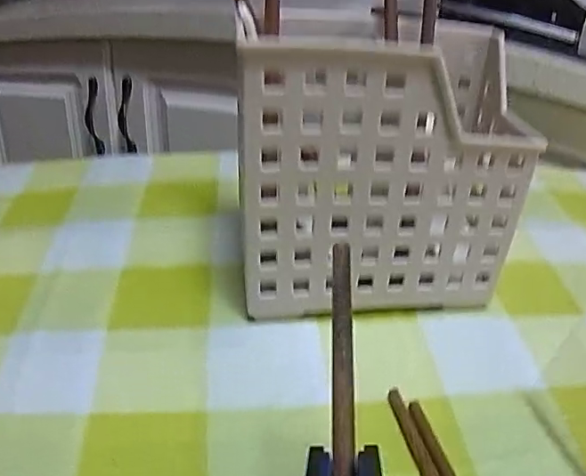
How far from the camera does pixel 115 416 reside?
0.232 meters

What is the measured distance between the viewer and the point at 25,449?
213 millimetres

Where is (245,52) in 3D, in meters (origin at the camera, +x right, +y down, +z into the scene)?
(-0.020, -0.075, 0.210)

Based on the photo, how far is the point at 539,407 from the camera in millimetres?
242

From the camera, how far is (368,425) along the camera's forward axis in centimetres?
23.3

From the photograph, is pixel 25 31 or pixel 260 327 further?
pixel 25 31

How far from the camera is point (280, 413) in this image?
23.8cm

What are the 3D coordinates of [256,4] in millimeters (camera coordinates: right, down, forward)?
(-53, -315, 692)

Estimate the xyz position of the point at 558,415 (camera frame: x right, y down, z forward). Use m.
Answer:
(0.131, 0.084, 0.238)

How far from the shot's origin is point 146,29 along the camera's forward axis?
2.258ft

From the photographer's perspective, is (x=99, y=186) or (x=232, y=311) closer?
(x=232, y=311)

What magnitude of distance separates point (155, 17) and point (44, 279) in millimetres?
477

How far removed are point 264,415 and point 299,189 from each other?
0.104 m

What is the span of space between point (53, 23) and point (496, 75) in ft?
2.297

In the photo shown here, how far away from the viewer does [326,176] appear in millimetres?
247

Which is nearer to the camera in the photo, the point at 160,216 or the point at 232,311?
the point at 232,311

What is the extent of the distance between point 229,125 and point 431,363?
546 mm

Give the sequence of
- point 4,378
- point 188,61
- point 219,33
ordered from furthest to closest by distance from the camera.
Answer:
point 188,61 > point 219,33 > point 4,378

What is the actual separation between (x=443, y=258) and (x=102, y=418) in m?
0.188

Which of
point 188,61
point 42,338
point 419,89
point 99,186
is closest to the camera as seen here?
point 419,89

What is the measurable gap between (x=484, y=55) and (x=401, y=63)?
0.105 m

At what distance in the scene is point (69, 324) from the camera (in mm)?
285

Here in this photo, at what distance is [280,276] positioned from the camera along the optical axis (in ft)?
0.901
